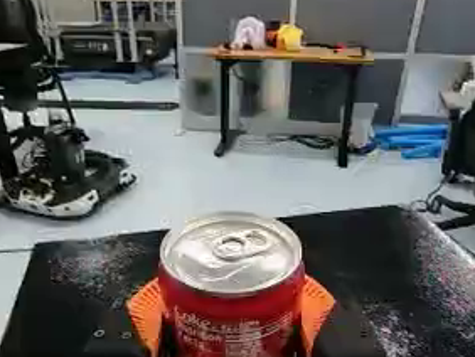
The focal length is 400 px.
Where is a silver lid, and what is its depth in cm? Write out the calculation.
Location: (224, 253)
Endpoints: (160, 254), (300, 254)
Apparent span = 300 - 160 = 140 px
Physical span ~ 5.7 cm
Distance from the camera = focal length * physical span / apparent span = 400 * 5.7 / 140 = 16.3 cm
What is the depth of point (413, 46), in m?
2.89
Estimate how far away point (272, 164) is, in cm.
278.7
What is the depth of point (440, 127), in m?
3.04
